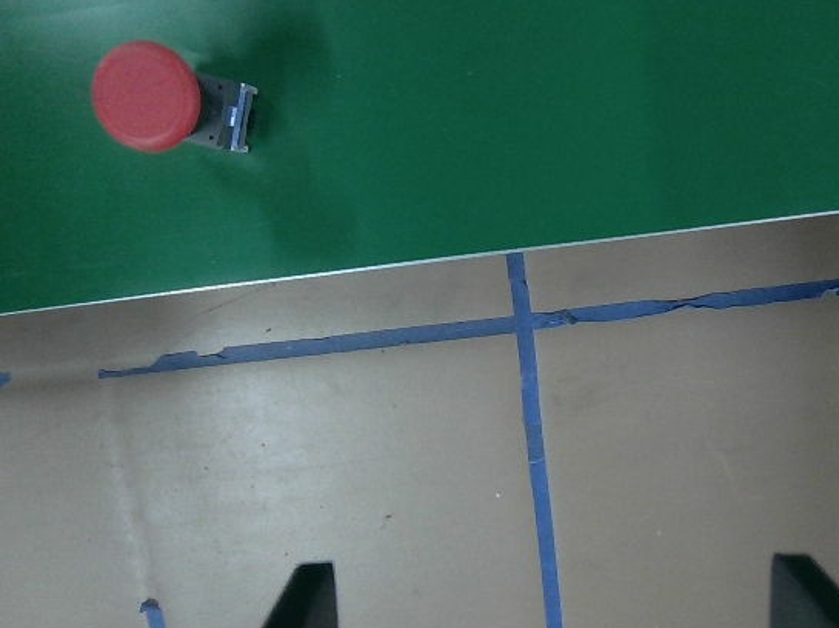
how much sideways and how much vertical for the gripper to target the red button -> 145 mm to the left, then 131 mm up
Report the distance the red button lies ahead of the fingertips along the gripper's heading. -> 125 mm
